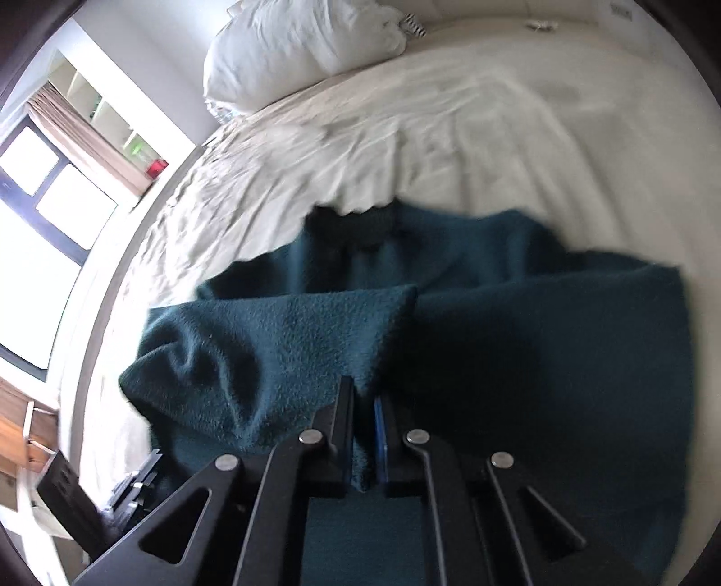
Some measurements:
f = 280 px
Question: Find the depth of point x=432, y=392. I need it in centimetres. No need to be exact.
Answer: 13 cm.

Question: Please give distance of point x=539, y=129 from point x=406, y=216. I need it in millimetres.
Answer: 208 mm.

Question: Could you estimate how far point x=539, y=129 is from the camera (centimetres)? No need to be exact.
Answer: 21 cm.

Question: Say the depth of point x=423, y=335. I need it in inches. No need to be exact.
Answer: 5 in.

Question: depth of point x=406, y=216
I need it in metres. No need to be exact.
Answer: 0.20 m.

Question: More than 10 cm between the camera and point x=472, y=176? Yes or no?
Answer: Yes.

